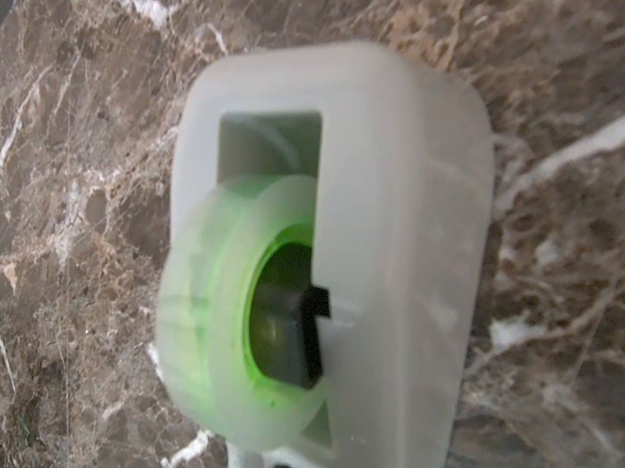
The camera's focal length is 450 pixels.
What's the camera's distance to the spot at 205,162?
8.7 cm
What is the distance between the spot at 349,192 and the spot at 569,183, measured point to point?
5.7 cm
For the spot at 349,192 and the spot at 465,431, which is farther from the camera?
the spot at 465,431
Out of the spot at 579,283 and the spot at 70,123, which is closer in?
the spot at 579,283
